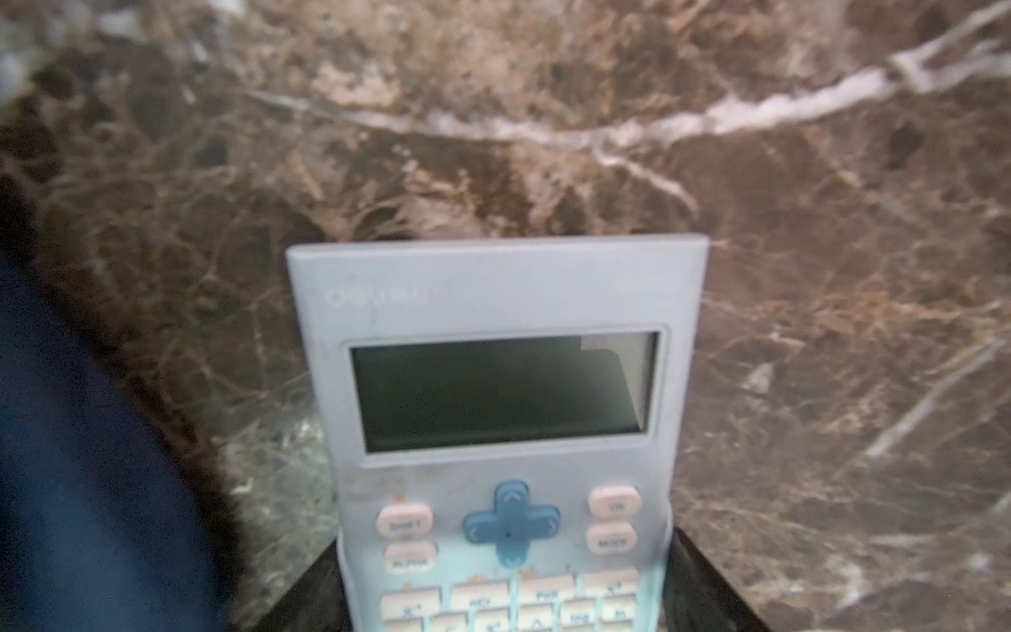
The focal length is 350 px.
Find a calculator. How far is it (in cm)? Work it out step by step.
Location: (500, 505)
Edge pixels: (326, 437), (678, 433)
Size in the image = sqrt((678 - 326)**2 + (437 - 433)**2) = 352 px
True size ~ 7.0 cm
Distance from the camera = focal length * true size / size in the image = 350 * 7.0 / 352 = 7.0 cm
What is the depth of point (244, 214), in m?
0.075
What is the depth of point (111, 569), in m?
0.074
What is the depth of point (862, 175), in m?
0.079
